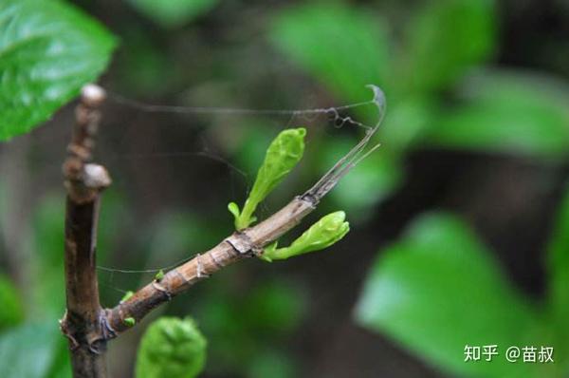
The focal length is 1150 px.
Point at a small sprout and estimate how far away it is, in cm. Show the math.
Position in the image: (271, 173)
Edge pixels: (235, 228), (302, 127)
Apparent size = sqrt((302 - 235)**2 + (228 - 127)**2) = 121 px
Actual size ~ 2.2 cm
Depth = focal length * actual size / apparent size = 1150 * 2.2 / 121 = 20.9 cm
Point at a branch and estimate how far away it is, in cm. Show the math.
Position in the image: (238, 241)
Edge pixels: (109, 332), (384, 112)
Apparent size = sqrt((384 - 109)**2 + (332 - 112)**2) = 352 px
Actual size ~ 6.1 cm
Depth = focal length * actual size / apparent size = 1150 * 6.1 / 352 = 19.9 cm
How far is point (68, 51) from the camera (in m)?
0.283
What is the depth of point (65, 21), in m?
0.290
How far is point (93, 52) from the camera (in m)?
0.288
